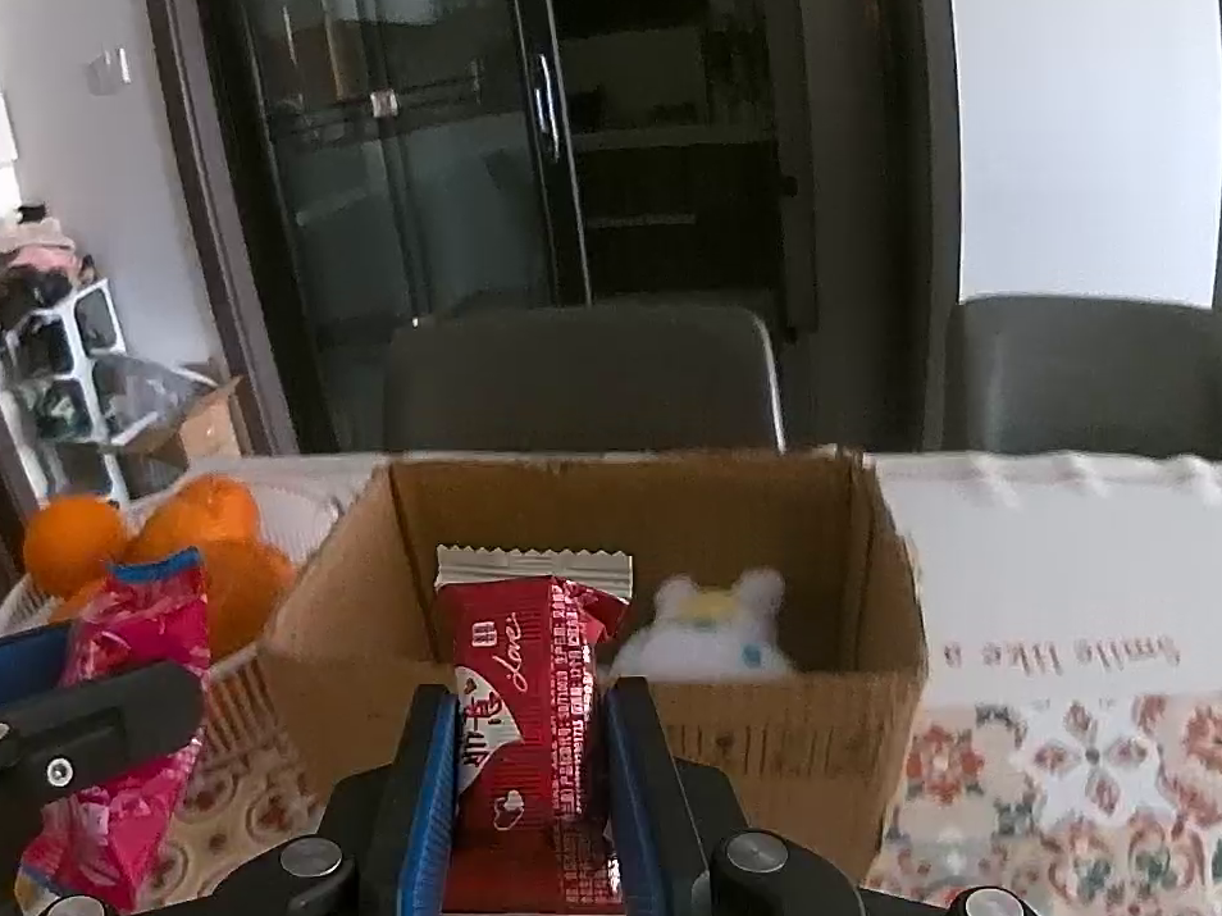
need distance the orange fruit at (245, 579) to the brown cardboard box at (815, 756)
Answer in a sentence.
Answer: As the crow flies, the orange fruit at (245, 579) to the brown cardboard box at (815, 756) is 29.7 centimeters.
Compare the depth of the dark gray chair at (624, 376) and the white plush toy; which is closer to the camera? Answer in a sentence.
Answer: Weighing the dark gray chair at (624, 376) against the white plush toy for camera distance, the nearer is the white plush toy.
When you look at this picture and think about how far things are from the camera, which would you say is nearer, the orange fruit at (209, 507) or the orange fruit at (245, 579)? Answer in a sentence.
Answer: Of the orange fruit at (245, 579) and the orange fruit at (209, 507), the one nearer the lens is the orange fruit at (245, 579).
